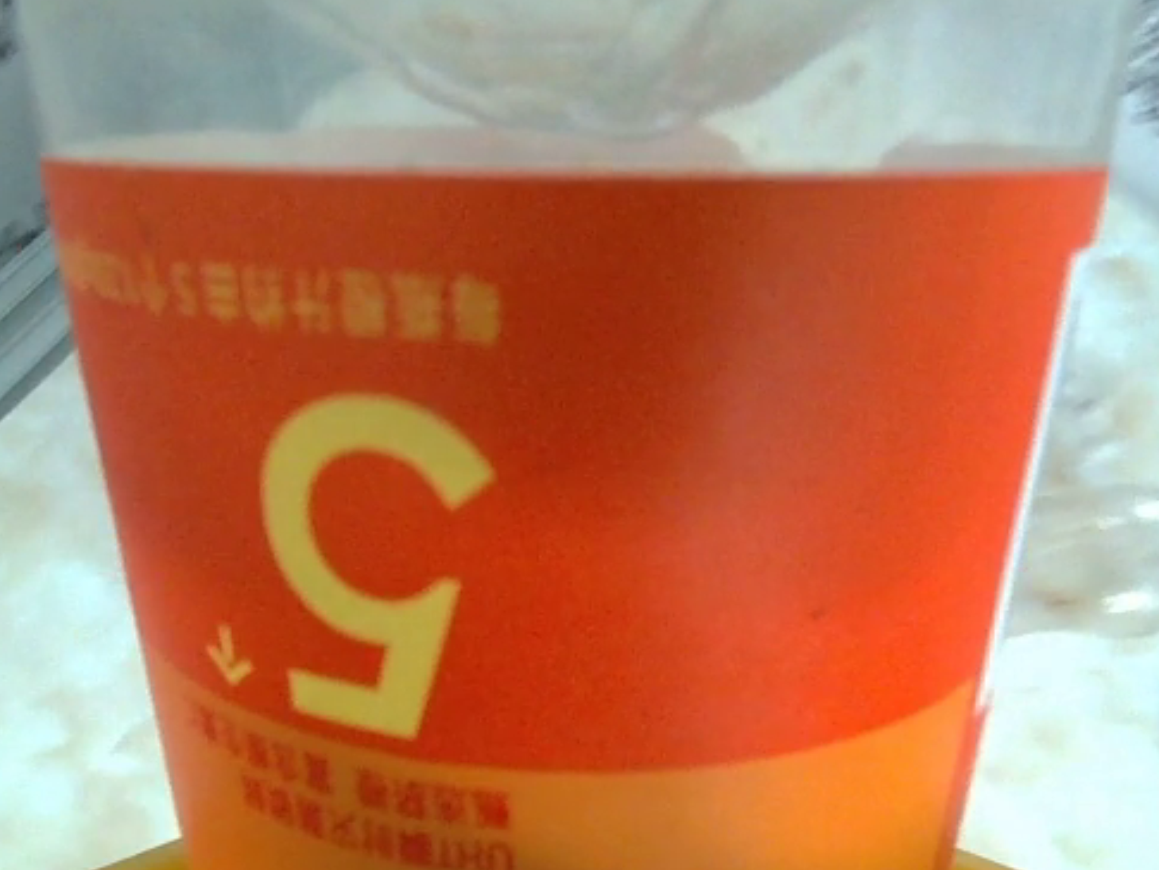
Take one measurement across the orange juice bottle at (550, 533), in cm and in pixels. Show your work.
Real span ≈ 5.0 cm
Opposite edges: (120, 533), (1017, 533)
Span in the image = 1017 - 120 = 897 px
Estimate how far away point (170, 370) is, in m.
0.044
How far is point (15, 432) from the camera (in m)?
0.309
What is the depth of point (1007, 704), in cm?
37.7
